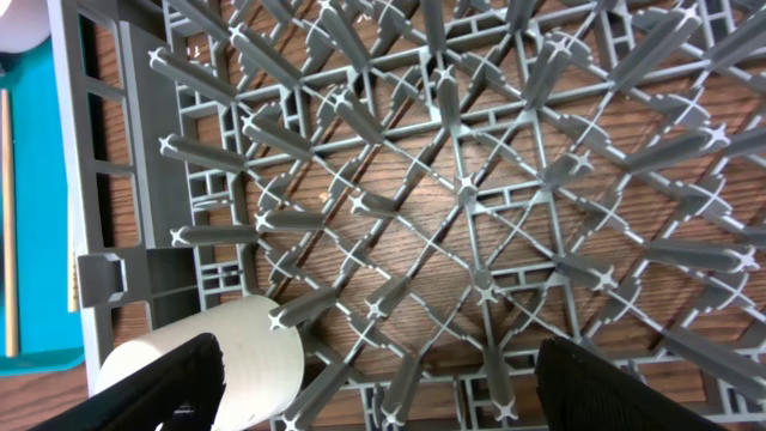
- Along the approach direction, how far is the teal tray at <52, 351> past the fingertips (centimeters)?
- 18.3 centimeters.
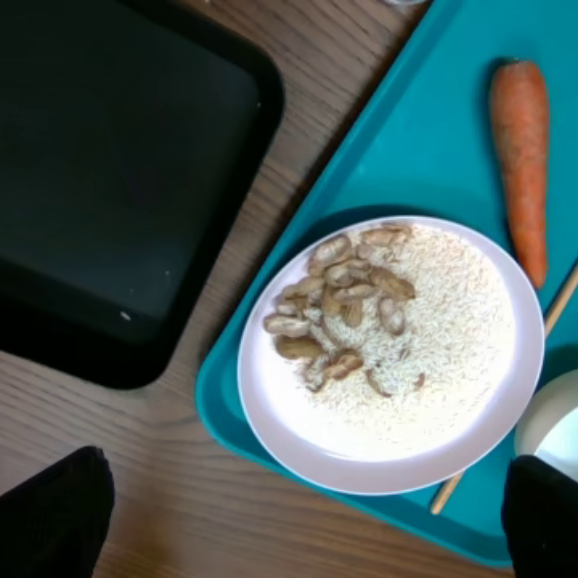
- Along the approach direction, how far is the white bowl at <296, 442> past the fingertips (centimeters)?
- 18.4 centimeters.
